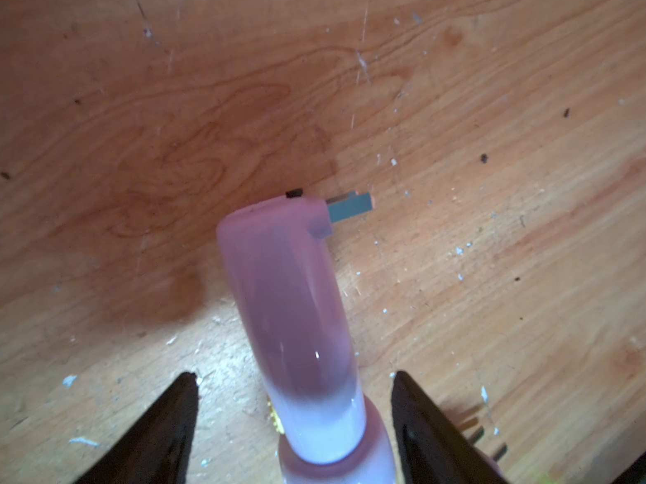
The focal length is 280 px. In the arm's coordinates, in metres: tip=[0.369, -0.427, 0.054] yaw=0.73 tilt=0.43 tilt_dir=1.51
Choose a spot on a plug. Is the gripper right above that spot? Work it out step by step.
Plug: at (350, 207)
Where the gripper would land: (292, 384)
Gap right in the picture ≈ 0.036 m
Gap up in the picture ≈ 0.054 m
Picture right, in the arm's axes = (cos(yaw), sin(yaw)) = (cos(0.73), sin(0.73)) = (0.745, 0.667)
Picture up, in the arm's axes = (-sin(yaw), cos(yaw)) = (-0.667, 0.745)
Move = gap right * picture right + gap up * picture up = 0.036 * (0.745, 0.667) + 0.054 * (-0.667, 0.745) = (-0.009, 0.064) m
Target = tip + move = (0.369, -0.427) + (-0.009, 0.064) = (0.360, -0.363) m
Length of the move = sqrt((-0.009)^2 + 0.064^2) = 0.065 m
Lined up (within 0.02 m)? 0.065 >= 0.02, so no
